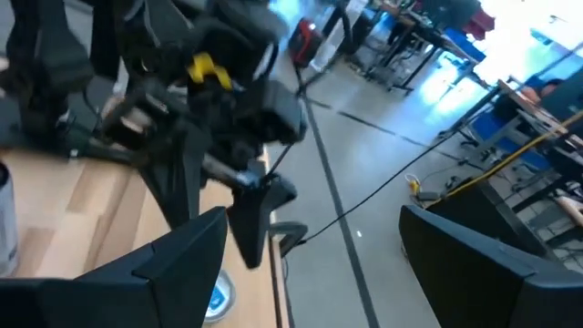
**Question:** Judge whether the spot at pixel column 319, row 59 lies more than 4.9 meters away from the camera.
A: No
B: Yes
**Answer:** A

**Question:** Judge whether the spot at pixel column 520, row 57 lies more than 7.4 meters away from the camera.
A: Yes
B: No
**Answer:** B

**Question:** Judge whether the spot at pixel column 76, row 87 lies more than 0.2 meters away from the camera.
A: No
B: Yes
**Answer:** B

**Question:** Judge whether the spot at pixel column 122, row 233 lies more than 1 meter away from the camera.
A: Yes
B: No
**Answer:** B

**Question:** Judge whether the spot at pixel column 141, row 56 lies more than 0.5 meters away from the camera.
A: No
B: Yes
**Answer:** A

